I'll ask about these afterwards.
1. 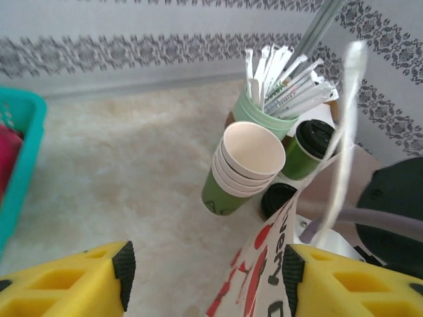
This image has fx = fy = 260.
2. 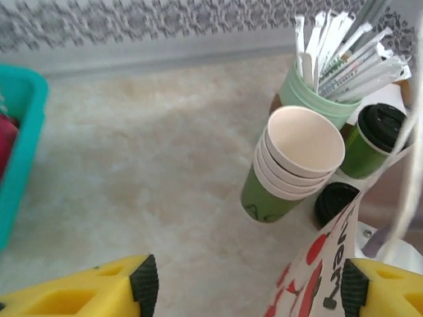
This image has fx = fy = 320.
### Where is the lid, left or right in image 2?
right

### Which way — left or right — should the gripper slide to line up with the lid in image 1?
right

